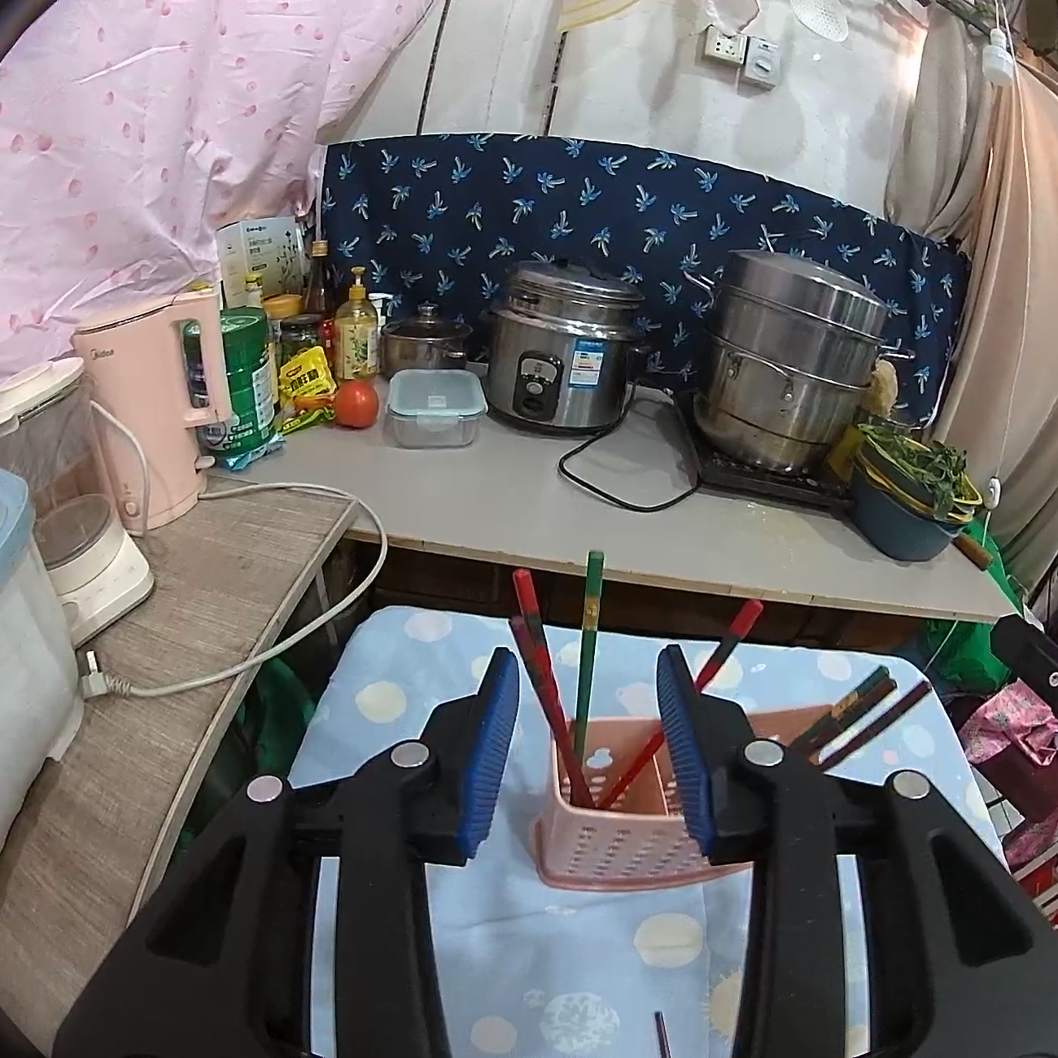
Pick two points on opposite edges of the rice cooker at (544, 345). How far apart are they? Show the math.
Physical size ≈ 23.2 cm
Opposite edges: (492, 339), (635, 357)
Size in pixels = √((635 − 492)² + (357 − 339)²) = 144 px
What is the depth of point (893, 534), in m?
0.68
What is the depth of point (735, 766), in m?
0.07
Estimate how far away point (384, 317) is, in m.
0.91
